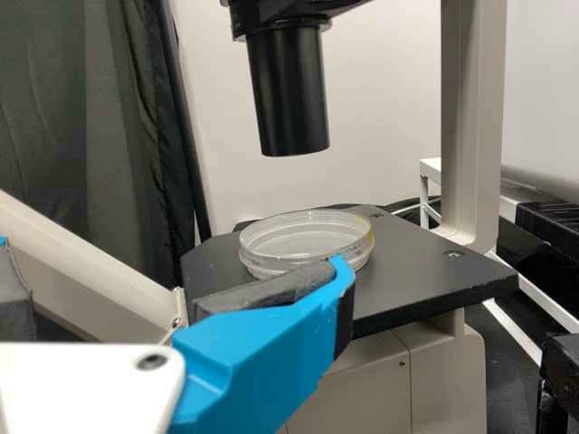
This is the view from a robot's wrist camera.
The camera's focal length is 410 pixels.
The spot at pixel 478,316 and the petri dish at 306,238 sit about 13 inches from each other.
From where the picture was taken, the spot at pixel 478,316 is about 20 inches away.
When the black microscope objective tube at 287,89 and the petri dish at 306,238 are compared by camera distance, the farther is the petri dish.
Between the spot at pixel 355,382 and the spot at pixel 508,125, the one closer to the camera is the spot at pixel 355,382.
Depth comparison of the spot at pixel 189,181 and the spot at pixel 107,148: the farther is the spot at pixel 189,181.
